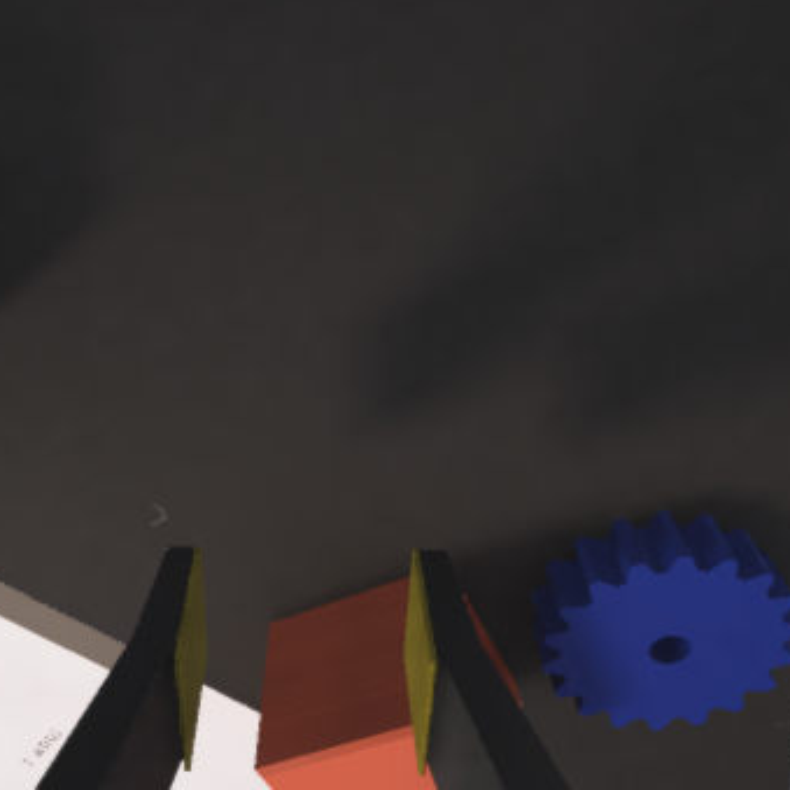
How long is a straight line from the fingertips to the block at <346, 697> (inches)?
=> 1.5 in
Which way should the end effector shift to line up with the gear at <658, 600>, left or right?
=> right
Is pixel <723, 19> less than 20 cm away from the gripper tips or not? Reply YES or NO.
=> YES
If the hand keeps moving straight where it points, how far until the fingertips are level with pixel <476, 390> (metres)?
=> 0.035 m
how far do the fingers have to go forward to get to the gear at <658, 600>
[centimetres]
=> 2.3 cm
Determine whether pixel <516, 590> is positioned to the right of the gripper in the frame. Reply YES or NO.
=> YES
